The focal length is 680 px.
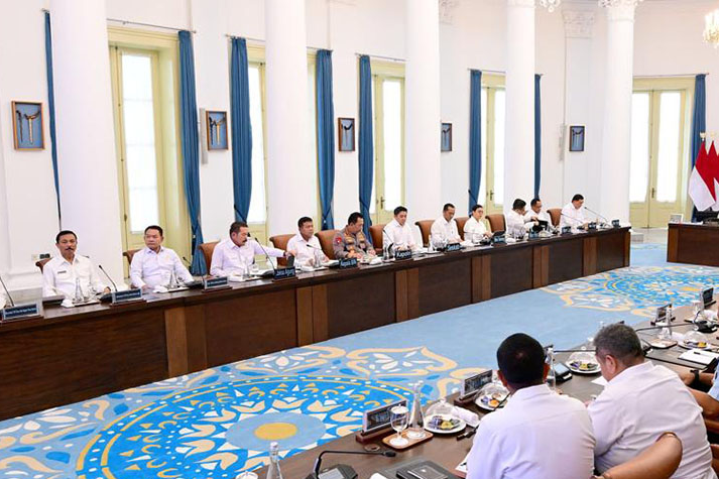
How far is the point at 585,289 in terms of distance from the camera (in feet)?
30.4

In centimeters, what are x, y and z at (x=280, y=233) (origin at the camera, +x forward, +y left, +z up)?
(898, 104, 8)

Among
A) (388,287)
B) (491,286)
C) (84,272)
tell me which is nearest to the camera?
(84,272)

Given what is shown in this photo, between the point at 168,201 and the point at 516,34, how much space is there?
20.5 ft

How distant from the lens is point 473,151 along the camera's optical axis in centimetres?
1364

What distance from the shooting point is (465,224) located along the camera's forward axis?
32.7 ft

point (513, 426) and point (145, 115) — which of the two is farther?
point (145, 115)

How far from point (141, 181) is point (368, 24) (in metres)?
4.95

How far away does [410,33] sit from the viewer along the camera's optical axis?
9991 millimetres

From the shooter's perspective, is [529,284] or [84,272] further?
[529,284]

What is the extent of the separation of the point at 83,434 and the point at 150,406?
582 mm

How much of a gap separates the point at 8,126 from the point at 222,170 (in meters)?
3.03

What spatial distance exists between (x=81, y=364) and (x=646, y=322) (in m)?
4.33

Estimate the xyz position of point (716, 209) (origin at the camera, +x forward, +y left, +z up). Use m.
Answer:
(13.28, -7.08, 0.60)

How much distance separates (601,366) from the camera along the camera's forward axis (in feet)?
8.49

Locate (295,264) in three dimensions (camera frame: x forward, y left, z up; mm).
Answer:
(7365, 689, -278)

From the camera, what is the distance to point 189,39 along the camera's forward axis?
32.7ft

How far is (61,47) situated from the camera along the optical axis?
6669 mm

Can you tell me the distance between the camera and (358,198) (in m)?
12.3

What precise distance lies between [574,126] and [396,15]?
17.4 ft

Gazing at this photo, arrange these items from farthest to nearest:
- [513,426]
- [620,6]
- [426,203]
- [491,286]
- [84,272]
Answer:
[620,6] > [426,203] > [491,286] > [84,272] > [513,426]

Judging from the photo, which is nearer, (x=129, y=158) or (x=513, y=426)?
(x=513, y=426)

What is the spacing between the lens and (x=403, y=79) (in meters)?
13.1
